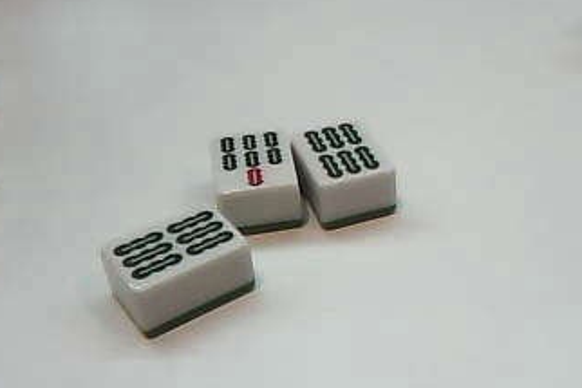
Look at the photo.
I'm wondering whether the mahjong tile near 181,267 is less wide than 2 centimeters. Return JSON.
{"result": false}

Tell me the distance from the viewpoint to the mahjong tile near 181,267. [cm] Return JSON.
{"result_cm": 28.5}

